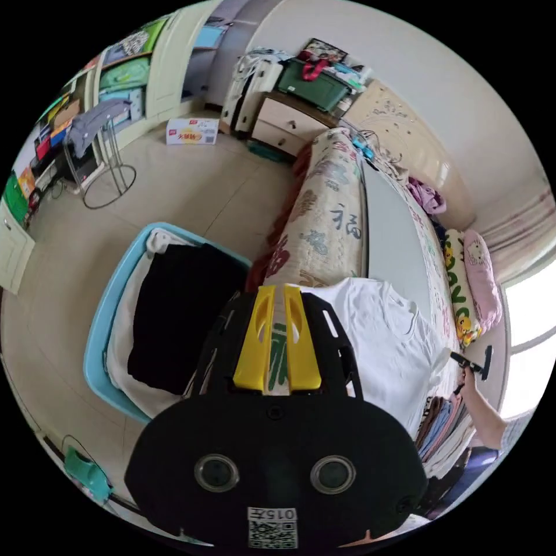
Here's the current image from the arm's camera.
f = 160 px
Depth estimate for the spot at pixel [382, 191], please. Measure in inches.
The camera is 24.4 in from the spot at pixel [382, 191].
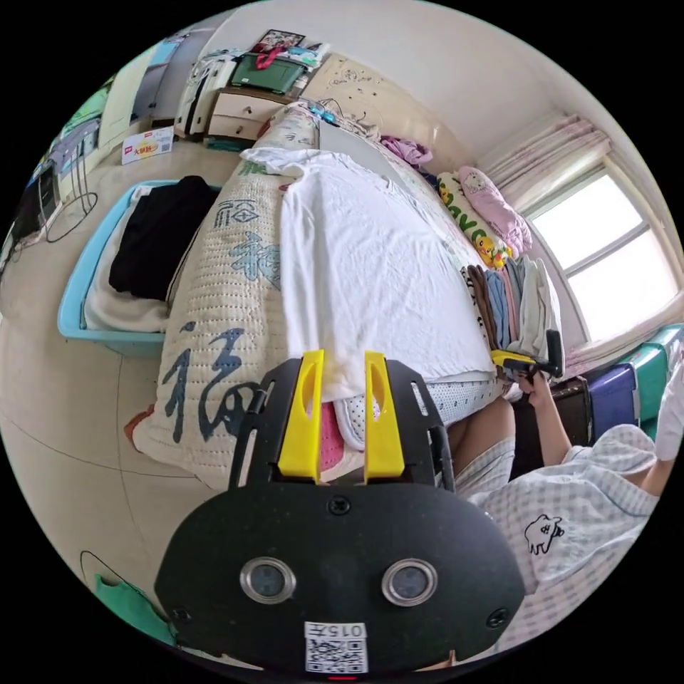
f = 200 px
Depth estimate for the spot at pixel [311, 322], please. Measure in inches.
The camera is 7.4 in from the spot at pixel [311, 322].
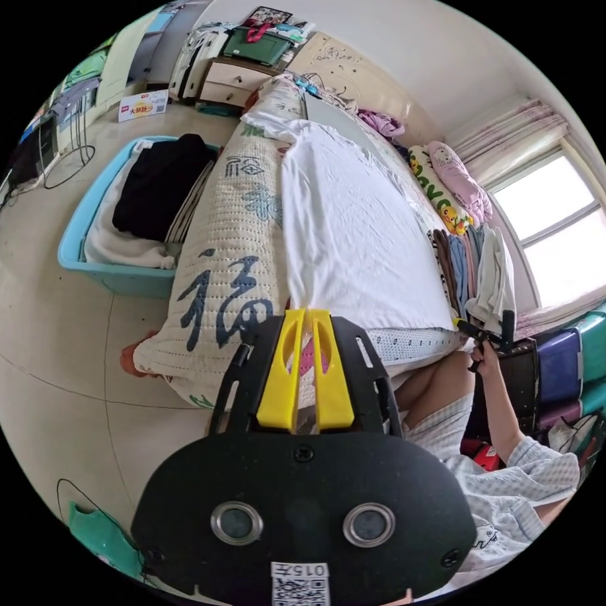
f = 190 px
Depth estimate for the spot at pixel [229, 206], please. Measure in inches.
The camera is 8.0 in from the spot at pixel [229, 206].
